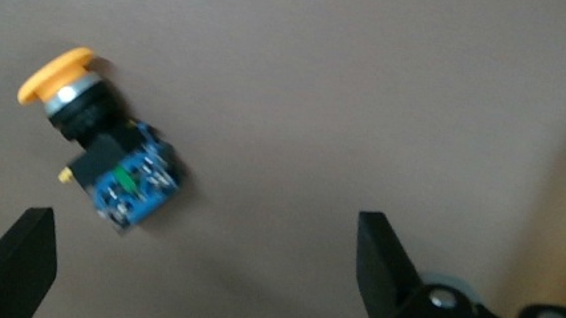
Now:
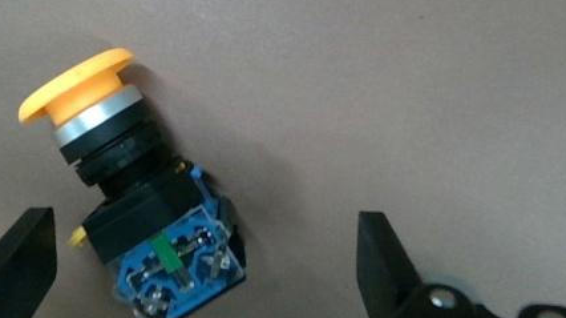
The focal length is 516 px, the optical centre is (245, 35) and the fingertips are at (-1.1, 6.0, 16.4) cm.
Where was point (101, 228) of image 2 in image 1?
[80, 166]
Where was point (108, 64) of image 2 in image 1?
[73, 58]
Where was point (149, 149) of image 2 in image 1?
[107, 113]
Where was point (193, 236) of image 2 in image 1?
[140, 166]
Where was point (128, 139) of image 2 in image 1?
[91, 106]
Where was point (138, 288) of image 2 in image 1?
[108, 202]
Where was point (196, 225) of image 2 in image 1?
[142, 159]
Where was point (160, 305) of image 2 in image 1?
[124, 213]
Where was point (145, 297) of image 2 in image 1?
[113, 208]
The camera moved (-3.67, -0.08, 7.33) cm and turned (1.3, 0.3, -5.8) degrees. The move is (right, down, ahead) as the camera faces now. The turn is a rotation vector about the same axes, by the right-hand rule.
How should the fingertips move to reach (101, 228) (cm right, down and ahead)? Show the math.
Same point in image 1: (80, 166)
Lens distortion: small
Corrected for the turn = (80, 166) rotated by (-1.3, -0.3, 5.8) degrees = (63, 161)
Disparity in y = 161 − 228 = -67 px
Pixels from centre = 161 − 35 = 126 px
Depth = (focal length × move down − pixels from centre × move ahead) / disparity = (516 × (-0.08) − 126 × 7.33) / (-67) = (-41.28 − 923.58) / (-67) = -964.86 / (-67) = 14.4 cm
Right of the camera = (x − centre x) × depth / focal length = (101 − 245) × 14.4 / 516 = -4.0 cm
Down from the camera = (y − centre y) × depth / focal length = (228 − 35) × 14.4 / 516 = 5.4 cm
Offset = (right, down, depth) − fingertips = (-4.0, 5.4, 14.4) − (-1.1, 6.0, 16.4) = (-2.9, -0.6, -2.0) cm
Between the fingers? maybe
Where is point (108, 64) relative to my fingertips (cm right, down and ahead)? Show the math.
Same point in image 1: (73, 58)
Lens distortion: small
Corrected for the turn = (73, 58) rotated by (-1.3, -0.3, 5.8) degrees = (68, 52)
Disparity in x = 68 − 108 = -40 px
Pixels from centre = 68 − 245 = -177 px
Depth = (focal length × move right − pixels from centre × move ahead) / disparity = (516 × (-3.67) − (-177) × 7.33) / (-40) = (-1893.72 − (-1297.41)) / (-40) = -596.31 / (-40) = 14.9 cm
Right of the camera = (x − centre x) × depth / focal length = (108 − 245) × 14.9 / 516 = -4.0 cm
Down from the camera = (y − centre y) × depth / focal length = (64 − 35) × 14.9 / 516 = 0.8 cm
Offset = (right, down, depth) − fingertips = (-4.0, 0.8, 14.9) − (-1.1, 6.0, 16.4) = (-2.9, -5.2, -1.5) cm
Between the fingers? no
